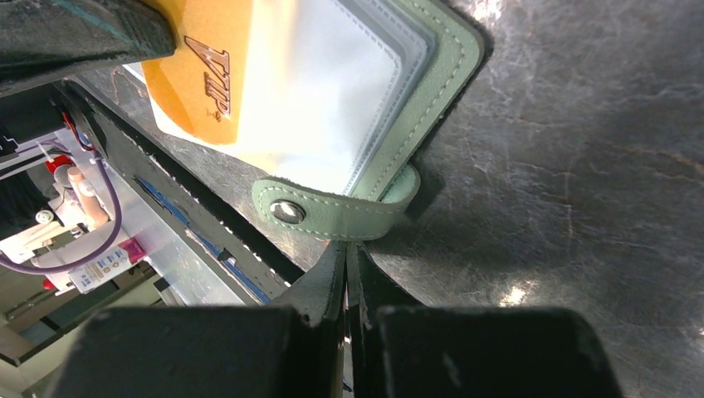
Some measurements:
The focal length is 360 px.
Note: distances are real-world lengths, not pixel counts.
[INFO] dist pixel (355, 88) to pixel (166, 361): 8 cm
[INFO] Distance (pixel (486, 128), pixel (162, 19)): 10 cm
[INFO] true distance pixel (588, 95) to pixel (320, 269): 8 cm
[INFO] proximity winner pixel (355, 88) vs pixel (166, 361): pixel (166, 361)
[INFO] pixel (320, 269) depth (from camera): 10 cm
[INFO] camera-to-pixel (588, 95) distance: 7 cm
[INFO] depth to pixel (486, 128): 8 cm
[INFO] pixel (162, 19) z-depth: 11 cm
